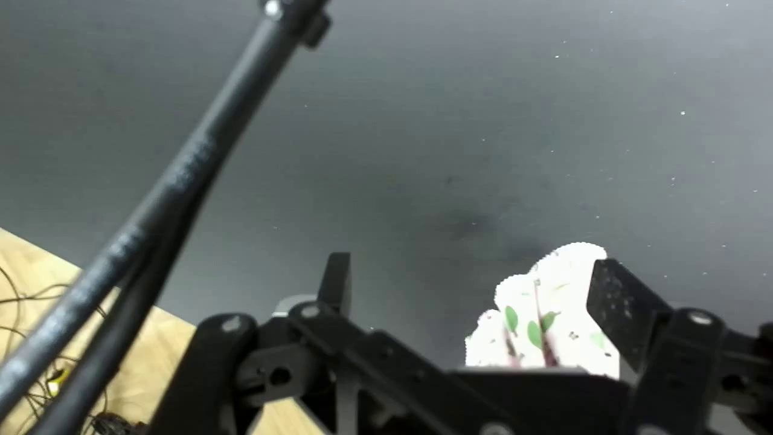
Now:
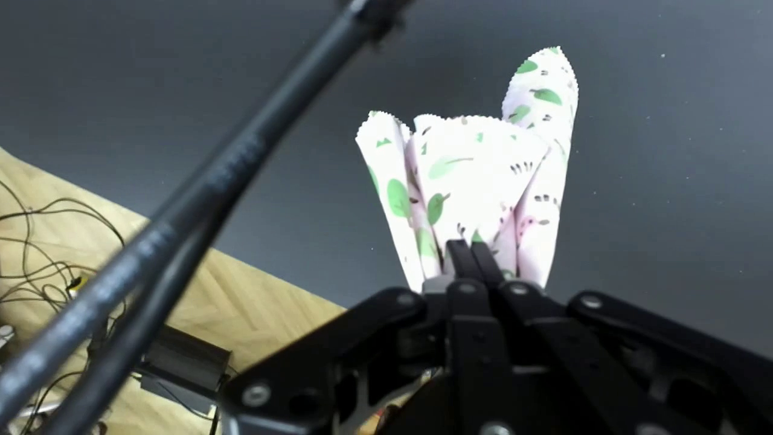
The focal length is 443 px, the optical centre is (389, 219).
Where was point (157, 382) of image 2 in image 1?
out of view
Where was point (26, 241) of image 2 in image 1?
[14, 329]
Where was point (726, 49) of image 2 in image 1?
[750, 107]
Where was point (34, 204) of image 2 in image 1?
[28, 290]
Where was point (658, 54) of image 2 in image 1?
[678, 113]
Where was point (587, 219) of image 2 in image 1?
hidden
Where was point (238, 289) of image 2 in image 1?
hidden
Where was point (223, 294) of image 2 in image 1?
hidden
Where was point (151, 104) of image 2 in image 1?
[146, 170]
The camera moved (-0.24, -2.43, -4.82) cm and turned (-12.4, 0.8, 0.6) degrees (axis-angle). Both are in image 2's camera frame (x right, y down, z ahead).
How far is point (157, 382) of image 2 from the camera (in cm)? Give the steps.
Match in image 1: out of view, so can't triangulate
Depth by eye ≈ 213.5 cm
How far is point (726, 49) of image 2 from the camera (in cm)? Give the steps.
Match in image 1: (750, 107)
Lens distortion: small
Without the rotation = (750, 107) rotated by (12.4, -0.8, -0.6) degrees = (768, -5)
Shift in y = -5 - 49 = -54 px
Pixels from centre = -5 - 219 = -224 px
Depth = (focal length * move down - pixels from centre * move ahead) / shift = (443 * (-2.43) - (-224) * (-4.82)) / (-54) = (-1076.49 - 1079.68) / (-54) = -2156.17 / (-54) = 39.9 cm
